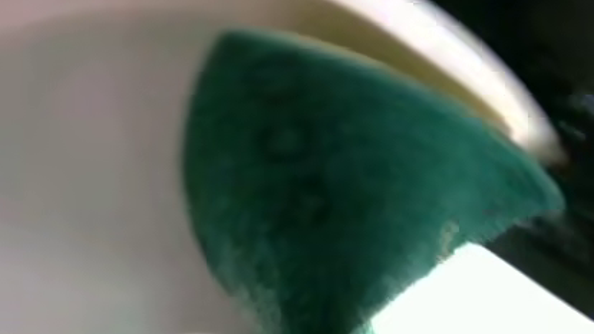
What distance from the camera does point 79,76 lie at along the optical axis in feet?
0.300

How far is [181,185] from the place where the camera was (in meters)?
0.100

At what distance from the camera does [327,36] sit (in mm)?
94

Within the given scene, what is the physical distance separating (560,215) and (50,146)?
0.368 feet

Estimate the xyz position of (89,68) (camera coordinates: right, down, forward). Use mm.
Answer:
(-40, -19, 91)

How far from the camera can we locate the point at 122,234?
10.1 cm

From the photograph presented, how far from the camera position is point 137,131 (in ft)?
0.317

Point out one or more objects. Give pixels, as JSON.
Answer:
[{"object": "green sponge", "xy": [327, 179]}]

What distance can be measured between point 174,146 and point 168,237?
0.020 m

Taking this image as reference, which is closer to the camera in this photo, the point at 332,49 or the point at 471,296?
the point at 332,49

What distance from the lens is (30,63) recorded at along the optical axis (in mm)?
89

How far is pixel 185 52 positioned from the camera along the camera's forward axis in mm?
93

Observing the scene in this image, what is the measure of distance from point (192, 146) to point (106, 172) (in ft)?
0.062

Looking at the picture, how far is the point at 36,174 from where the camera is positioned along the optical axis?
9.5 centimetres

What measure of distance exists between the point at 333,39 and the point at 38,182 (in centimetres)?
6.7

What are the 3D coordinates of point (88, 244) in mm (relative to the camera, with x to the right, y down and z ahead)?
(-45, 17, 100)

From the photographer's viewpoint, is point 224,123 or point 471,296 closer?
point 224,123

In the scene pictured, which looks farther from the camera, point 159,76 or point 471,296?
point 471,296
